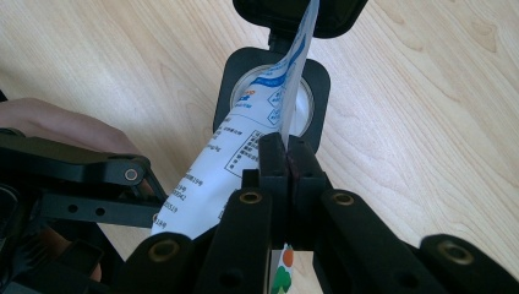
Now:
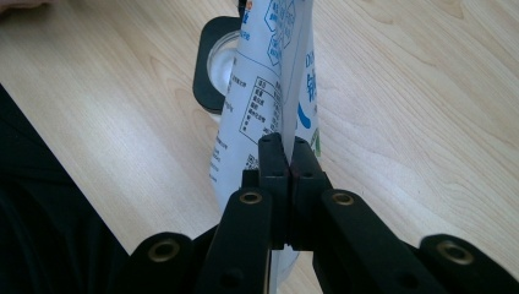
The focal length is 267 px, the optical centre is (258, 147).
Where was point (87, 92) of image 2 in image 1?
[90, 97]
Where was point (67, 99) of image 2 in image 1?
[68, 104]
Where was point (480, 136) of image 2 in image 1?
[492, 178]
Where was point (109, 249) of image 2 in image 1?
[109, 259]
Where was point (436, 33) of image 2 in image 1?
[465, 66]
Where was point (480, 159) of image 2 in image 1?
[488, 202]
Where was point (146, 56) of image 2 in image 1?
[156, 63]
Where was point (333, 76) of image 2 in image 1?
[354, 103]
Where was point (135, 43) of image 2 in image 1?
[144, 46]
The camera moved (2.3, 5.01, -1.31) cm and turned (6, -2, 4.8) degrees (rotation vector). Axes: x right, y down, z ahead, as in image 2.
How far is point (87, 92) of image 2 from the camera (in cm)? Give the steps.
Same point in image 1: (90, 97)
Lens distortion: small
With the camera's turn undone = (90, 97) rotated by (-6, 2, -4.8) degrees = (102, 140)
Shift in y = 140 − 92 = 48 px
Pixels from centre = 140 − 147 = -7 px
Depth = (focal length × move down − pixels from centre × move ahead) / shift = (267 × 5.01 − (-7) × (-1.31)) / 48 = (1337.67 − 9.17) / 48 = 1328.5 / 48 = 27.7 cm
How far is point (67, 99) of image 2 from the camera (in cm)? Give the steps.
Same point in image 1: (68, 104)
Lens distortion: small
With the camera's turn undone = (68, 104) rotated by (-6, 2, -4.8) degrees = (81, 148)
Shift in y = 148 − 99 = 49 px
Pixels from centre = 148 − 147 = 1 px
Depth = (focal length × move down − pixels from centre × move ahead) / shift = (267 × 5.01 − 1 × (-1.31)) / 49 = (1337.67 − (-1.31)) / 49 = 1338.98 / 49 = 27.3 cm
